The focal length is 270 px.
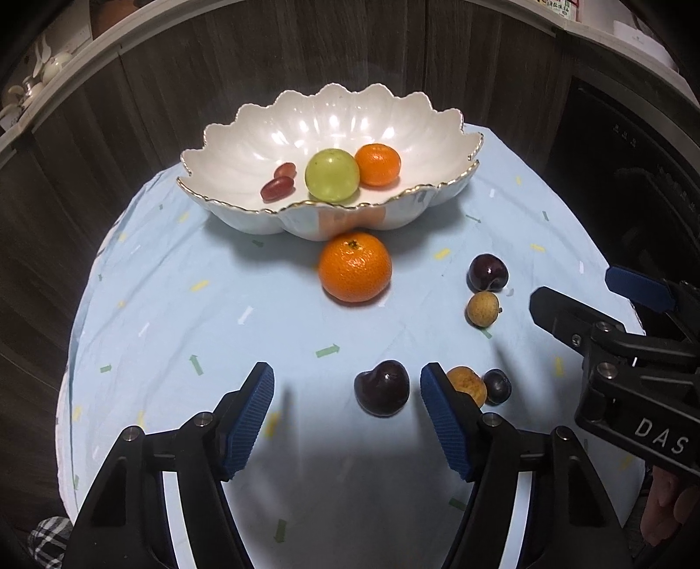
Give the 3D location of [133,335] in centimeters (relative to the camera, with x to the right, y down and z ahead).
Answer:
(-17.7, 3.1, 17.0)

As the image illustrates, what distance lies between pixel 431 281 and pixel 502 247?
0.078m

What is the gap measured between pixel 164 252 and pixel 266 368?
0.633 ft

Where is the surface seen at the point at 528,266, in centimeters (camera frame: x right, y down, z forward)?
(15.1, -2.6, 18.6)

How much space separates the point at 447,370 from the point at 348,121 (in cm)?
31.7

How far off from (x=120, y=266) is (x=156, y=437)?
9.55 inches

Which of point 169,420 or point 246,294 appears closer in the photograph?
point 169,420

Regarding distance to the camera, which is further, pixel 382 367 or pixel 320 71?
pixel 320 71

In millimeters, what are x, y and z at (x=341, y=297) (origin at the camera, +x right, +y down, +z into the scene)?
(-3, 0, 171)

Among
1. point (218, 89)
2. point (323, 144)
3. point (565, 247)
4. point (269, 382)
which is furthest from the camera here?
point (218, 89)

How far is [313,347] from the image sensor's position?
0.166 m

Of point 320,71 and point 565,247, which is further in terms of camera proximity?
point 320,71

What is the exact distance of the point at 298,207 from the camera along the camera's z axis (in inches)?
5.38

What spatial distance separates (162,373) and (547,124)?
919mm

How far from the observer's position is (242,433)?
0.079m

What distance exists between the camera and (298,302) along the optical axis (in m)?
0.184

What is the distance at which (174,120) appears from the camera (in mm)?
376

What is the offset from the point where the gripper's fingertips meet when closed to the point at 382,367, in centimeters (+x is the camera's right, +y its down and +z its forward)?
(1.8, 0.0, 0.2)

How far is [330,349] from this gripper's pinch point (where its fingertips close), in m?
0.035

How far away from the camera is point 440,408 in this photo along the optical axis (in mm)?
93

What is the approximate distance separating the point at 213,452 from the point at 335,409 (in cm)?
8.6

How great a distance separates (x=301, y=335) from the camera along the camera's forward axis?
17.0 cm

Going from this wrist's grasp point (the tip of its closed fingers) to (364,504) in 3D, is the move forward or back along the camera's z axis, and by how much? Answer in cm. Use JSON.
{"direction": "back", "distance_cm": 2.0}

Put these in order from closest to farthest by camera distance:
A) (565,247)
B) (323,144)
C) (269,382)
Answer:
(269,382), (565,247), (323,144)

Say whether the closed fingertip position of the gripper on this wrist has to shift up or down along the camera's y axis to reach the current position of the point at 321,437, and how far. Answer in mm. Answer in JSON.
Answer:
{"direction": "down", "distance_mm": 42}

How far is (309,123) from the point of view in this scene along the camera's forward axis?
298mm

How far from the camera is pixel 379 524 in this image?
0.341 ft
